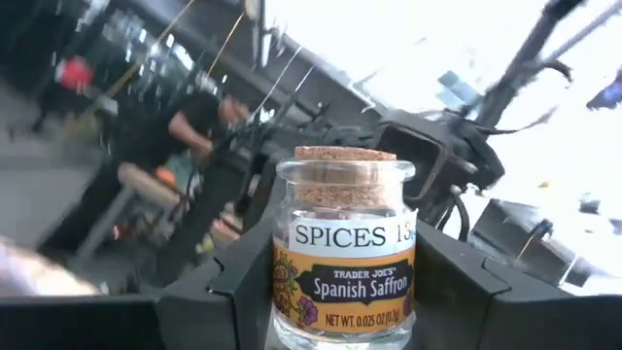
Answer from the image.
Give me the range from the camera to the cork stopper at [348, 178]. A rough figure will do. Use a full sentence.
The range from the camera to the cork stopper at [348, 178] is 7 centimetres.
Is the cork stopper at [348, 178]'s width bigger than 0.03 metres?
Nope.
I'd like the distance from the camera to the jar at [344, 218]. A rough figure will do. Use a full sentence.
Relative to the camera, the jar at [344, 218] sits at a depth of 7 centimetres.
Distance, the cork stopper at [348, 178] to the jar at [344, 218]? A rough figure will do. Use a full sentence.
In the real scene, the cork stopper at [348, 178] and the jar at [344, 218] are separated by 1 centimetre, point to point.
